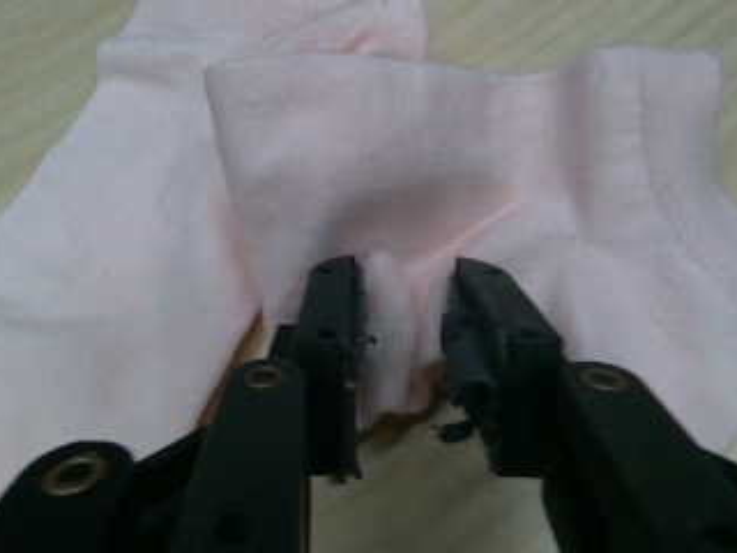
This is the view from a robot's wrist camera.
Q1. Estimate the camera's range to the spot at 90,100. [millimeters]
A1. Estimated at 144 millimeters.

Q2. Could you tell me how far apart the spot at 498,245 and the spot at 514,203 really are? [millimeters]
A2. Looks like 10 millimeters.

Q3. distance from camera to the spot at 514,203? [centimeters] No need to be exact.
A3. About 10 centimeters from the camera.

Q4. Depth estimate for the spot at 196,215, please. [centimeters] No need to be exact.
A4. Roughly 13 centimeters from the viewpoint.

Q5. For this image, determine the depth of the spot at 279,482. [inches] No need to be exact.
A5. It's 2 inches away.

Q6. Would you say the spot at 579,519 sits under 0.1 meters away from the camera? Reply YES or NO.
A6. YES.

